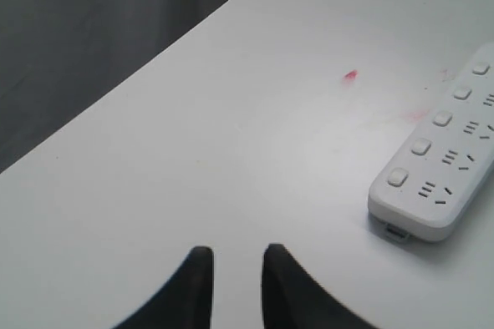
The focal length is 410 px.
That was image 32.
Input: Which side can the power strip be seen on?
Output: right
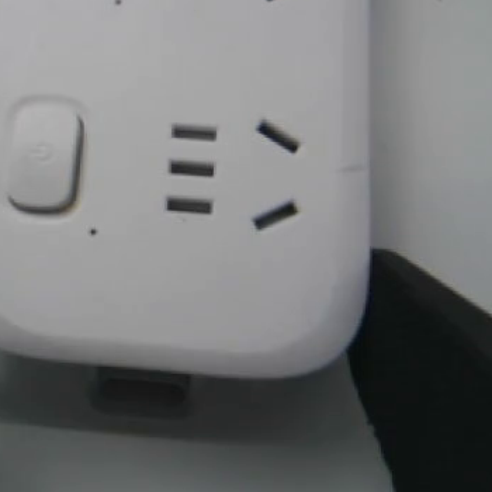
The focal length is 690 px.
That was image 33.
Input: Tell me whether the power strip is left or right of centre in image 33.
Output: left
